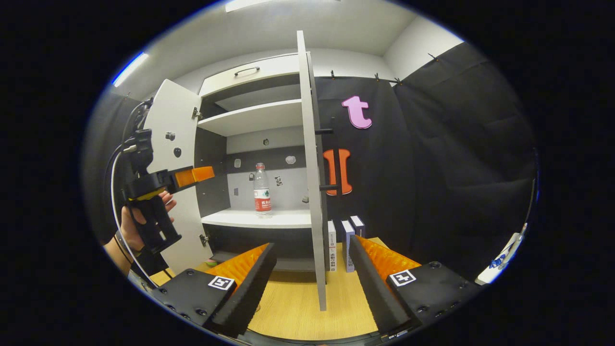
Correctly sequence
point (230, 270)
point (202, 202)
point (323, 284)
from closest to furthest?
point (230, 270) < point (323, 284) < point (202, 202)

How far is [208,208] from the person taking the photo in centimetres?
59.5

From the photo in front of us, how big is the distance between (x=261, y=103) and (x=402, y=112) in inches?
37.73

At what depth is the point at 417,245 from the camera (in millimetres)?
810

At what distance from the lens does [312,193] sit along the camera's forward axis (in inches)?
8.64

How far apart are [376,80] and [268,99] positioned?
870 millimetres

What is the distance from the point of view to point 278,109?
1.725 ft

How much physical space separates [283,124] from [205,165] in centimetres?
43.4

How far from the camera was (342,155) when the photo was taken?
0.928m

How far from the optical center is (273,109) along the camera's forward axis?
519 mm

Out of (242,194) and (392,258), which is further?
(242,194)

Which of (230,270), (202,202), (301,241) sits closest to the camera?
(230,270)

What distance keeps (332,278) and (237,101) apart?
1.109m

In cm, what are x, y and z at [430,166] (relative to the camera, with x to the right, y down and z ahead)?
(78.2, -7.8, 74.4)

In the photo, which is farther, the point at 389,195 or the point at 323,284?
the point at 389,195

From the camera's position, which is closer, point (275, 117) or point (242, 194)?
point (275, 117)

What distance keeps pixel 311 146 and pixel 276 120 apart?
1.643 feet

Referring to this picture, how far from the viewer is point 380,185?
91.1 cm

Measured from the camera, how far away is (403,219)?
89.1 centimetres

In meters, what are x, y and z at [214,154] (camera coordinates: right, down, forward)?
(-0.468, -0.127, 0.666)

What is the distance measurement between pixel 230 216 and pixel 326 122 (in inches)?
32.71

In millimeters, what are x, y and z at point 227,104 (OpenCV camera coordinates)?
(-431, -442, 661)

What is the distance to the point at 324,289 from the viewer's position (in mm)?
228
